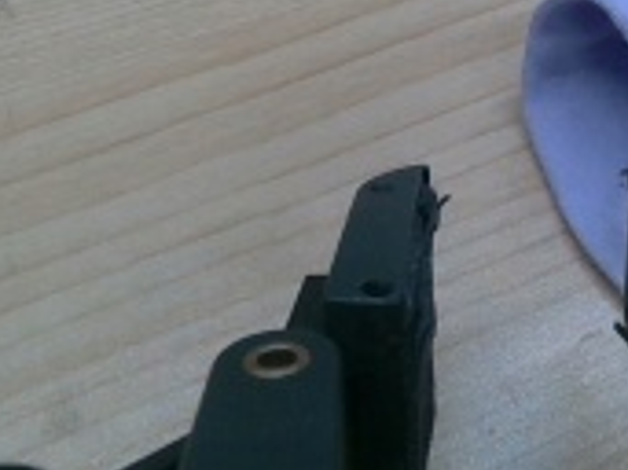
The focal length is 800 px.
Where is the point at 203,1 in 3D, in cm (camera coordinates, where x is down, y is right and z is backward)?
(-5.1, -2.3, -17.7)

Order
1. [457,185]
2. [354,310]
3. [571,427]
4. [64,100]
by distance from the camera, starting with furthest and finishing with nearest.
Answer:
1. [64,100]
2. [457,185]
3. [571,427]
4. [354,310]

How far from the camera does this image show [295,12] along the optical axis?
0.172 metres

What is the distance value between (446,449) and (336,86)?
7.5 centimetres

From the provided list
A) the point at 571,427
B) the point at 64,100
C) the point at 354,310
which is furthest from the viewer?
the point at 64,100

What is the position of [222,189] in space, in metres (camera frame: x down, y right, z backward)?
(-0.009, -0.016, -0.154)

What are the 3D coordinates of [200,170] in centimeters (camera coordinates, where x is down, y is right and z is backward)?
(-1.2, -2.1, -15.7)

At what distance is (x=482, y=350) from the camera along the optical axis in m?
0.132

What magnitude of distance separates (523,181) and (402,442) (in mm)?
81

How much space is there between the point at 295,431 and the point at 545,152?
0.094 metres

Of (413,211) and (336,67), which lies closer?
(413,211)

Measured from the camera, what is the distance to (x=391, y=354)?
7.3 centimetres

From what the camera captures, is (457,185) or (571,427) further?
(457,185)

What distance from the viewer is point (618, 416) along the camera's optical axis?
0.405ft

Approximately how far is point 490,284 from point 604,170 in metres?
0.029

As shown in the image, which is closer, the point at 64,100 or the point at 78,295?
the point at 78,295

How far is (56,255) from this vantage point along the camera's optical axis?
0.153 metres

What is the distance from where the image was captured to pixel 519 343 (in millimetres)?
131

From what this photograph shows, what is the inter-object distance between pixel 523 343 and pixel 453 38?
0.068m

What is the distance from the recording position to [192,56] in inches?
6.70

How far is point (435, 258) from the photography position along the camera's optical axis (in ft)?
0.462

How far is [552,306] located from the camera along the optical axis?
0.133 meters
